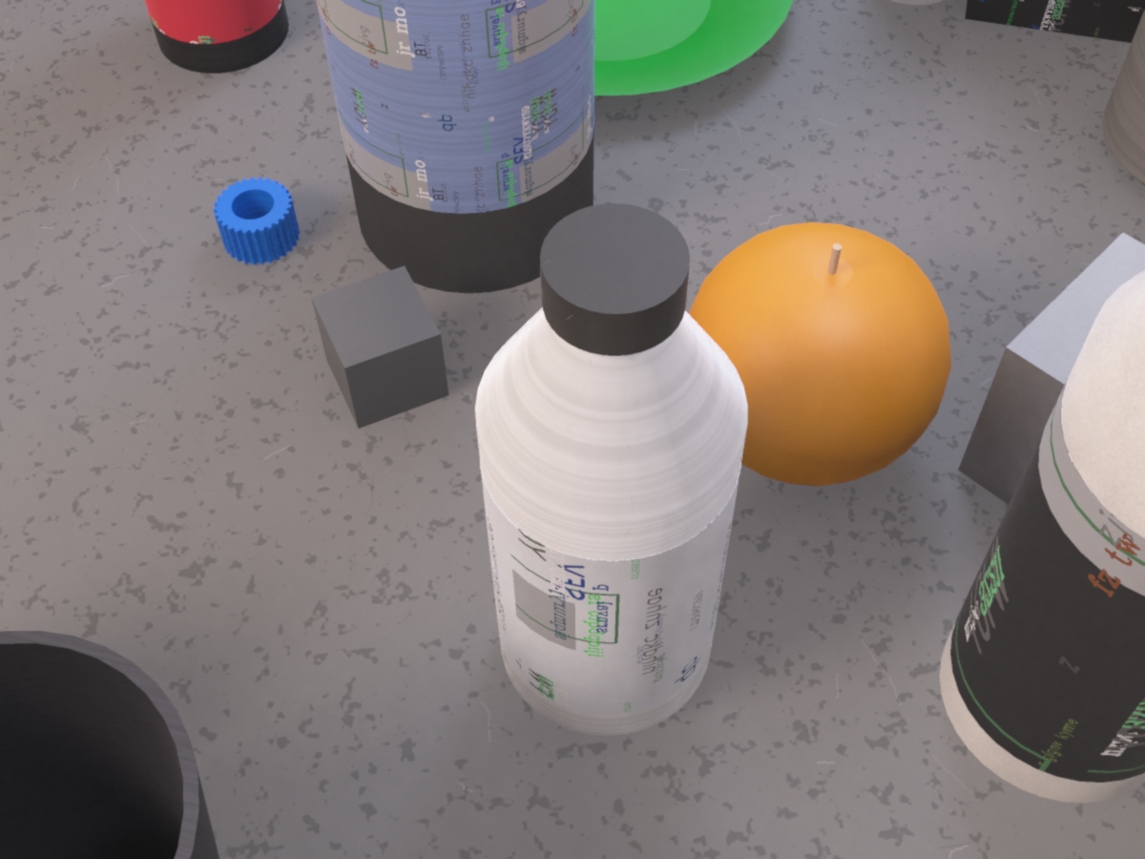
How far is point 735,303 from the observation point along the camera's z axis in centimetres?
39.6

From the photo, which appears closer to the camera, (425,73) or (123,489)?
(425,73)

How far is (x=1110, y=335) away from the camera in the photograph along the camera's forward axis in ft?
0.909

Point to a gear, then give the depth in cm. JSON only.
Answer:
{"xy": [257, 220], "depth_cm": 48.6}

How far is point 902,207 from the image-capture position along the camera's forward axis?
1.675 feet

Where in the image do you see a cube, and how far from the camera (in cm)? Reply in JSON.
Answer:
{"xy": [382, 345], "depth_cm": 43.2}

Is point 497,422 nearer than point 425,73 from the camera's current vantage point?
Yes

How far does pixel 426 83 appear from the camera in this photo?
0.411 meters

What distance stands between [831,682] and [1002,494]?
87 mm

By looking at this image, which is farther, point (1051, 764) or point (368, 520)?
point (368, 520)

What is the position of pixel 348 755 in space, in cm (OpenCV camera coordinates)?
(-6.3, 9.2, 38.7)

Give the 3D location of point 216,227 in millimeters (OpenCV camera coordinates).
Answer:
(-132, -75, 507)

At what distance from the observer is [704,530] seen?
0.315 meters

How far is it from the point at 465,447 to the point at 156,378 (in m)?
0.110

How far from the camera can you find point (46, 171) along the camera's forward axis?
20.69 inches

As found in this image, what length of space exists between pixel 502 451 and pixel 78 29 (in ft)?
1.232

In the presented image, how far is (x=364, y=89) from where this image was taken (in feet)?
1.394

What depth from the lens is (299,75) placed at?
1.827 feet

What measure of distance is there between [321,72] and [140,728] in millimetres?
330
